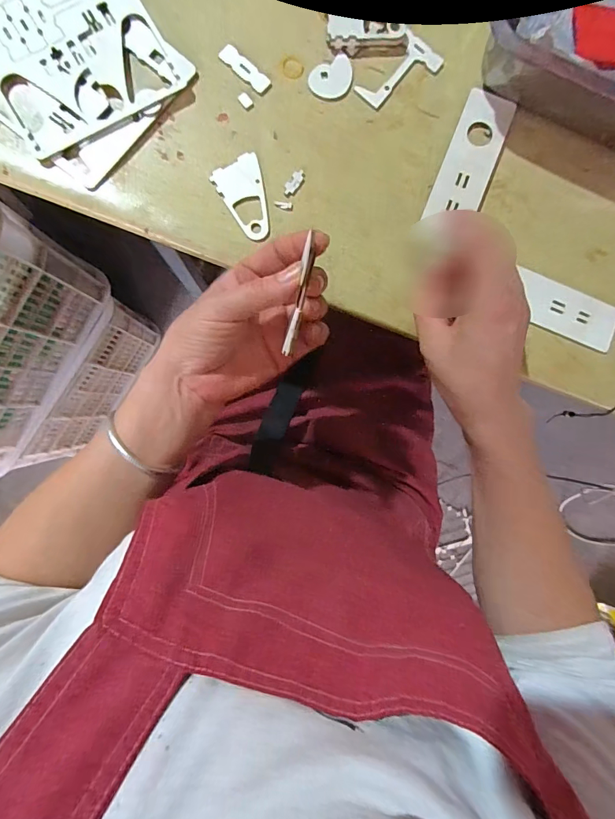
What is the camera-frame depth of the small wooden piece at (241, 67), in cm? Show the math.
Edges: (222, 49), (267, 90)
Physical size parallel to the image plane: about 5.4 cm
Size in pixels = sqrt((267 - 222)^2 + (90 - 49)^2) = 61 px
Focal length: about 400 px
Distance from the camera = focal length * physical size / size in pixels = 400 * 5.4 / 61 = 35.4 cm
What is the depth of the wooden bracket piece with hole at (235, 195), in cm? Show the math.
Edges: (228, 164), (269, 236)
Physical size parallel to the image plane: about 7.3 cm
Size in pixels = sqrt((269 - 228)^2 + (236 - 164)^2) = 83 px
Distance from the camera = focal length * physical size / size in pixels = 400 * 7.3 / 83 = 35.2 cm
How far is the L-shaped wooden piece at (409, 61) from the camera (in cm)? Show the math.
Edges: (428, 45), (369, 107)
Physical size parallel to the image plane: about 7.8 cm
Size in pixels = sqrt((428 - 369)^2 + (107 - 45)^2) = 86 px
Distance from the camera = focal length * physical size / size in pixels = 400 * 7.8 / 86 = 36.3 cm
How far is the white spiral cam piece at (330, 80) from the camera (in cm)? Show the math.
Edges: (337, 54), (337, 100)
Physical size parallel to the image plane: about 4.1 cm
Size in pixels = 100 - 54 = 46 px
Distance from the camera = focal length * physical size / size in pixels = 400 * 4.1 / 46 = 35.7 cm
